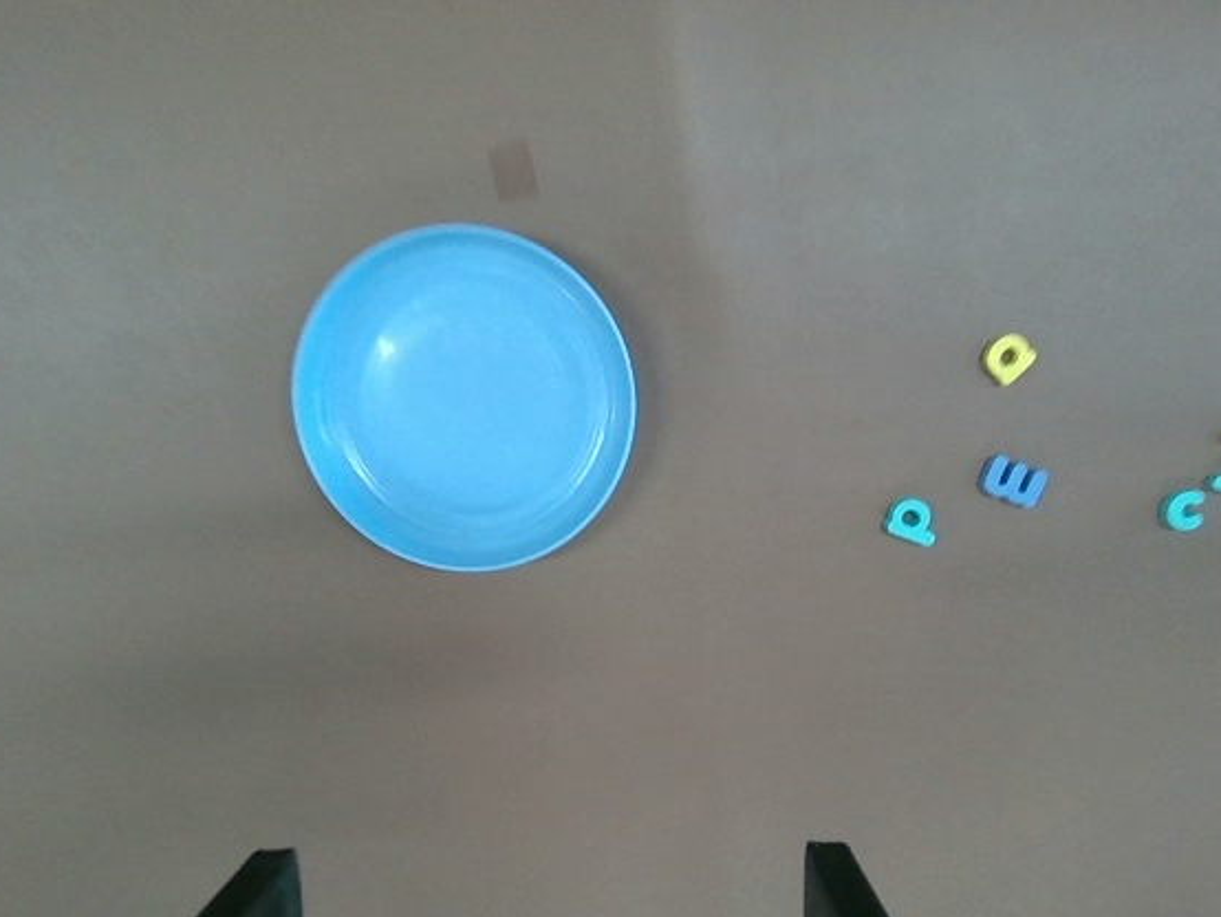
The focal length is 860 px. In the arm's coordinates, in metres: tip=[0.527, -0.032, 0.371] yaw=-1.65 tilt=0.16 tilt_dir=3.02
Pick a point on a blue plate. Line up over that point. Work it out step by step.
Blue plate: at (461, 400)
Where the gripper would land: (597, 497)
Error right in the picture ≈ -0.080 m
Error up in the picture ≈ 0.058 m
Picture right, in the arm's axes = (cos(yaw), sin(yaw)) = (cos(-1.65), sin(-1.65)) = (-0.079, -0.997)
Picture up, in the arm's axes = (-sin(yaw), cos(yaw)) = (0.997, -0.079)
Move = error right · picture right + error up · picture up = -0.080 · (-0.079, -0.997) + 0.058 · (0.997, -0.079) = (0.064, 0.075) m
Target = tip + move = (0.527, -0.032) + (0.064, 0.075) = (0.591, 0.043) m
Distance to move = √(0.064² + 0.075²) = 0.099 m
Lined up to begin with (within 0.02 m)? 0.099 ≥ 0.02, so no
